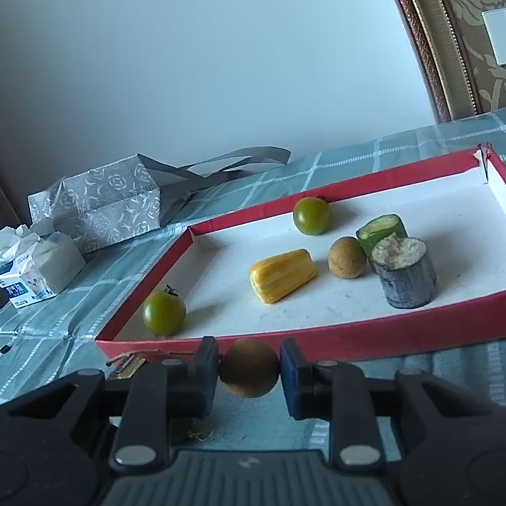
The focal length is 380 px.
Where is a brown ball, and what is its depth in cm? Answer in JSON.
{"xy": [249, 374], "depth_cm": 12.1}
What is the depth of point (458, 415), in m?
0.069
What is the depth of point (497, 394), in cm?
14.1
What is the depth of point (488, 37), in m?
0.435
